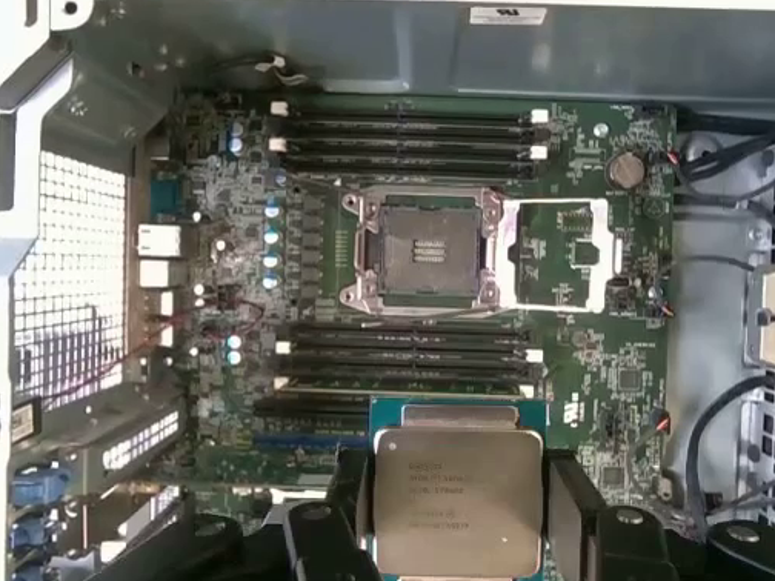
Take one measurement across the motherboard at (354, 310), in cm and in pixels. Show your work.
True size: about 28.6 cm
Edges: (171, 309), (668, 314)
Apparent size = sqrt((668 - 171)^2 + (314 - 309)^2) = 497 px
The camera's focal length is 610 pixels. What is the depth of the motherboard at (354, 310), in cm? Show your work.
Depth = focal length * true size / apparent size = 610 * 28.6 / 497 = 35.1 cm
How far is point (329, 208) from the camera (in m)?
0.358
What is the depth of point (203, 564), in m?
0.095
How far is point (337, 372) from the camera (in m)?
0.355
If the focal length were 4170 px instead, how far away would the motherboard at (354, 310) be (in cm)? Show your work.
Depth = focal length * true size / apparent size = 4170 * 28.6 / 497 = 240.0 cm
